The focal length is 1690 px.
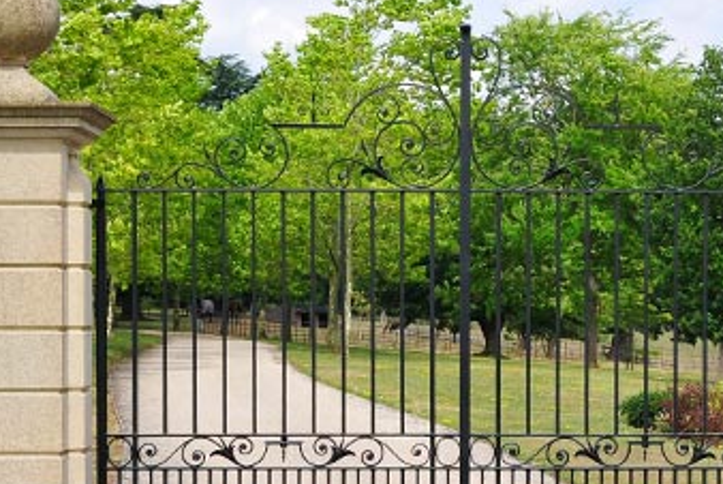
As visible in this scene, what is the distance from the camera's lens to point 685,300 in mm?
29119

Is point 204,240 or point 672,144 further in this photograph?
point 204,240

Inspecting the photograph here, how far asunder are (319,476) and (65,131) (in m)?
11.6

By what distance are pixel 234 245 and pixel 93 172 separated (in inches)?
371

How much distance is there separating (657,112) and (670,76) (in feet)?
47.2

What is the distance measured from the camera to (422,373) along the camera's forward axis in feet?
121

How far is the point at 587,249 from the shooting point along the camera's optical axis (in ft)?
32.9

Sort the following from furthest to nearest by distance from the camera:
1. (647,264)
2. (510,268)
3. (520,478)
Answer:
1. (510,268)
2. (520,478)
3. (647,264)

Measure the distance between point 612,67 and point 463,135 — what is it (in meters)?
27.1

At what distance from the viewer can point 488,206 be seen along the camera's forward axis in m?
28.7

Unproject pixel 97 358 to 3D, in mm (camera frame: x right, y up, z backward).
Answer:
(-1577, -702, -10222)

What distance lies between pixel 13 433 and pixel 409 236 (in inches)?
814

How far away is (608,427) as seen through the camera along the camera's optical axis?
26728 mm

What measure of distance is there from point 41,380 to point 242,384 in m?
22.0

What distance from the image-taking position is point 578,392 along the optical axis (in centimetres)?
2926

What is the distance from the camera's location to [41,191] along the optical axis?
390 inches

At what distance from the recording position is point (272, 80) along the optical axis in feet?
120

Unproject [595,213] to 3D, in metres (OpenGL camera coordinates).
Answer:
(4.19, 0.52, -30.01)

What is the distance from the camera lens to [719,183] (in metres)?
24.9

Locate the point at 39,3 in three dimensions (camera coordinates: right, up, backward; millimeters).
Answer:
(-1850, 1369, -10033)

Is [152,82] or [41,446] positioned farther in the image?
[152,82]

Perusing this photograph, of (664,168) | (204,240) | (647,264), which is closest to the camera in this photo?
(647,264)
